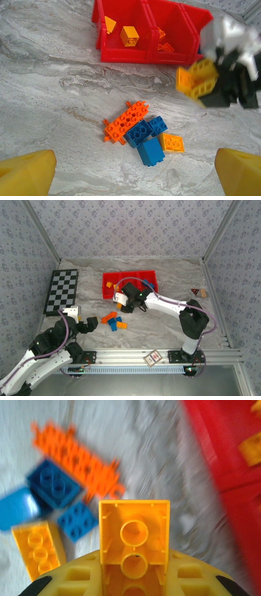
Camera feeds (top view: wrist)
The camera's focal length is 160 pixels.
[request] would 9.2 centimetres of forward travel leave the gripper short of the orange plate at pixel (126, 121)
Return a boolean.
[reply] true
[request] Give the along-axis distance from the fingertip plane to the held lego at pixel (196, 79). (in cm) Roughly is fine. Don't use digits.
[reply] twenty centimetres
